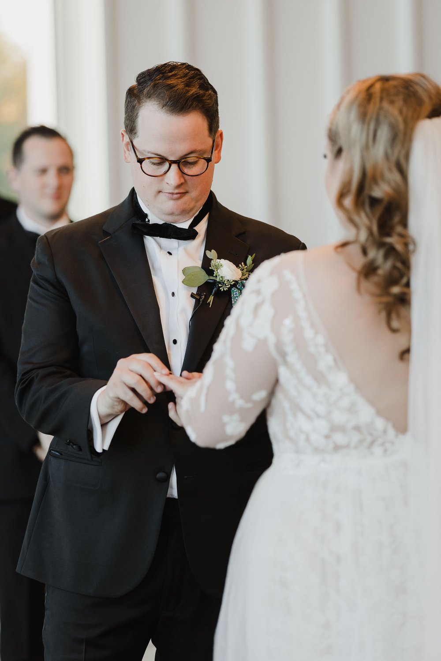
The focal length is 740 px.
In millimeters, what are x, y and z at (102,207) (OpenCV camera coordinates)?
(-547, -573, 3443)

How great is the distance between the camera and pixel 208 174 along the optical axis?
201 cm

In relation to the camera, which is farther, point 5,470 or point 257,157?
point 257,157

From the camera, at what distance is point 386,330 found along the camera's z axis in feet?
4.57

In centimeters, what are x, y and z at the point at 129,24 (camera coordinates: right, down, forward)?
(-42, -141, 340)

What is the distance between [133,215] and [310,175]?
183 centimetres

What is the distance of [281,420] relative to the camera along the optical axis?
150 centimetres

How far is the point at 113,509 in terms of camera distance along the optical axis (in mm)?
1892

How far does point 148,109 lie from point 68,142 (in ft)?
4.99

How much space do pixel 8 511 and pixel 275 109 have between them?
2224 millimetres

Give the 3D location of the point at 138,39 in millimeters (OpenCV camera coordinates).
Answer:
(-376, -1338, 3412)

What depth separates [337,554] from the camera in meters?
1.46

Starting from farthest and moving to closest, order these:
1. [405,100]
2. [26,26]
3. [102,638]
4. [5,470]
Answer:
[26,26] → [5,470] → [102,638] → [405,100]

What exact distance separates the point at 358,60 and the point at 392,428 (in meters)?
2.85

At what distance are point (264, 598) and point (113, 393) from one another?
56cm

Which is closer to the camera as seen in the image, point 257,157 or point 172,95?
point 172,95

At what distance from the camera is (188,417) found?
4.99 ft

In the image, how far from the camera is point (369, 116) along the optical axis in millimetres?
1295

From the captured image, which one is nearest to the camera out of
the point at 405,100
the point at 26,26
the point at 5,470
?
the point at 405,100

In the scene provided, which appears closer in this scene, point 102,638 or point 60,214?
point 102,638

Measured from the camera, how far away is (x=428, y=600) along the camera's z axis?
142 cm

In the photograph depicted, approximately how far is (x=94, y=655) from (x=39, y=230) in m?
1.80

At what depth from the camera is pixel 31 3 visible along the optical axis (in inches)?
135
